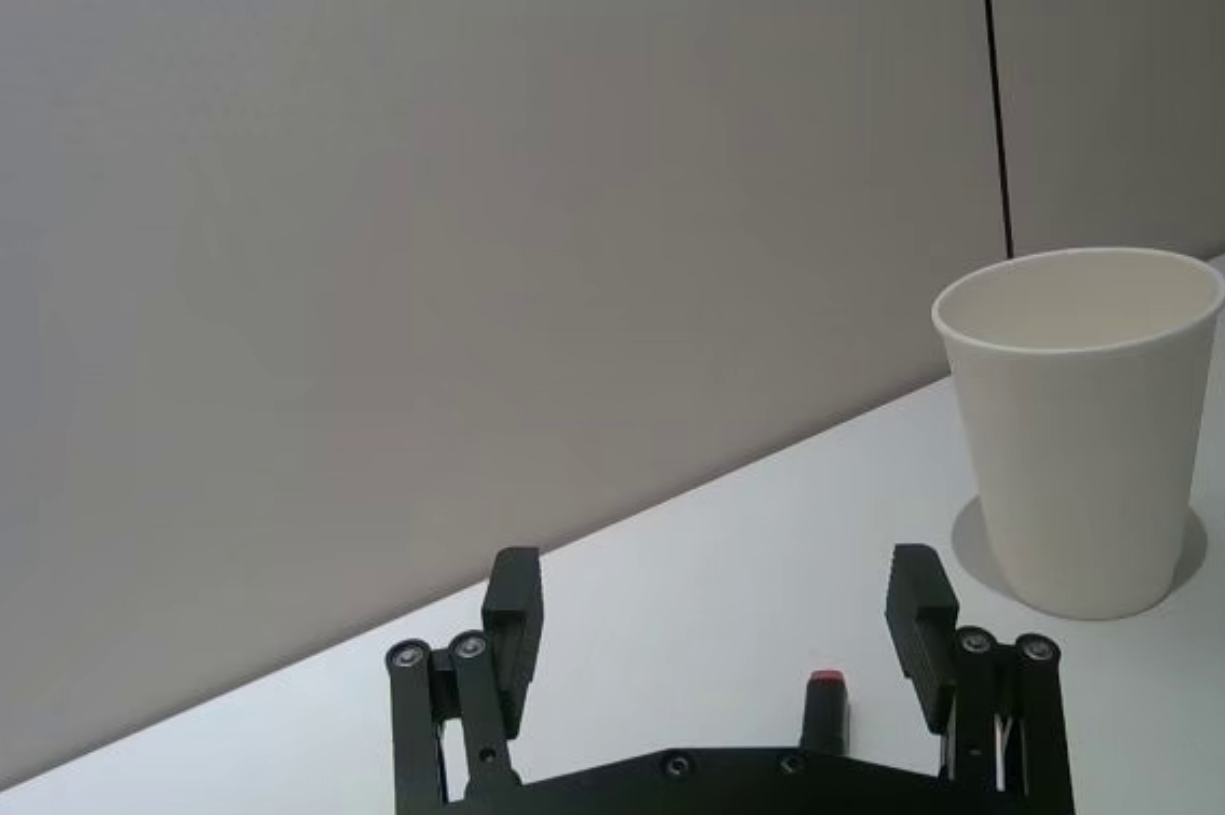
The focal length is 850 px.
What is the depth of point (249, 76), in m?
0.314
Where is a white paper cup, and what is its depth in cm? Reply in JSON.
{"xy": [1079, 393], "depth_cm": 25.1}
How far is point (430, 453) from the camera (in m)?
0.388
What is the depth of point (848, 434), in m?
0.460
